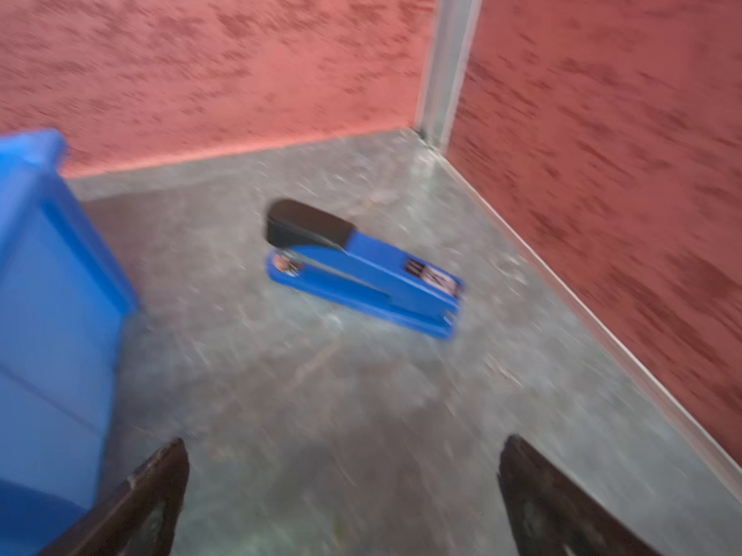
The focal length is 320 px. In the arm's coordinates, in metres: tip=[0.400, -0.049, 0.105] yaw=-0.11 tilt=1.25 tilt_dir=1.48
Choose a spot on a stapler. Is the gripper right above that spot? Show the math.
Stapler: at (327, 259)
Spot straight below the gripper: (346, 526)
Gap right in the image ≈ -0.013 m
Gap up in the image ≈ 0.135 m
Image right, in the arm's axes = (cos(yaw), sin(yaw)) = (cos(-0.11), sin(-0.11)) = (0.994, -0.110)
Image up, in the arm's axes = (-sin(yaw), cos(yaw)) = (0.110, 0.994)
Move = gap right × image right + gap up × image up = -0.013 × (0.994, -0.110) + 0.135 × (0.110, 0.994) = (0.002, 0.136) m
Target = tip + move = (0.400, -0.049) + (0.002, 0.136) = (0.402, 0.087) m
Distance to move = √(0.002² + 0.136²) = 0.136 m
Lined up (within 0.02 m)? 0.136 ≥ 0.02, so no
